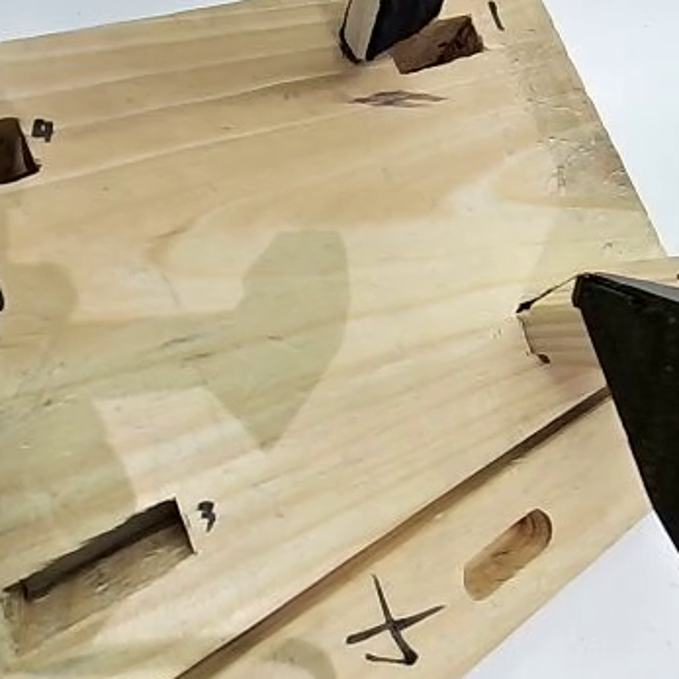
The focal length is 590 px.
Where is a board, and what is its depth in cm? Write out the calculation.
Position in the image: (263, 249)
Edges: (106, 27), (212, 650)
Size in pixels = √((212 − 106)² + (650 − 27)²) = 632 px
True size ≈ 14.3 cm
Distance from the camera = focal length × true size ÷ size in pixels = 590 × 14.3 ÷ 632 = 13.3 cm
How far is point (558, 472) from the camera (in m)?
0.161
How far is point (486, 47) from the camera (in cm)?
19.3
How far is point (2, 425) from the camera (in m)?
0.120
